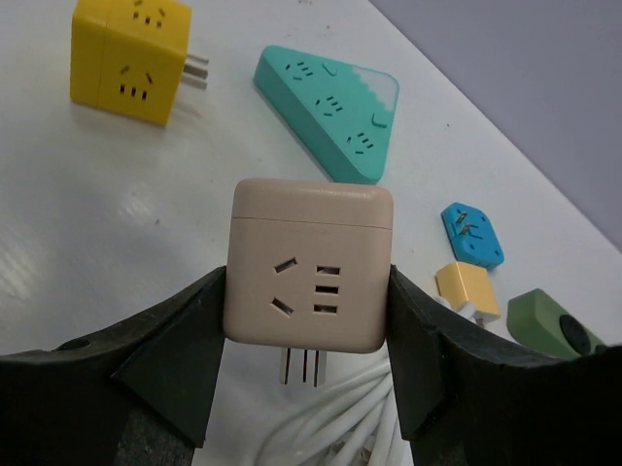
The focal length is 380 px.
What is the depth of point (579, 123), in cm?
53.3
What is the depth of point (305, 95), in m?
0.32
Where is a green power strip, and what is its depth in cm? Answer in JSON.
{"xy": [540, 324], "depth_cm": 31.9}
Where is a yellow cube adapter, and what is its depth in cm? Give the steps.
Position in the image: (128, 43)
Edge pixels: (71, 62), (206, 62)
Apparent span = 206 - 71 = 135 px
Actual span: about 8.1 cm
Distance = focal length * actual span / apparent span = 380 * 8.1 / 135 = 22.8 cm
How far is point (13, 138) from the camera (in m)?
0.21
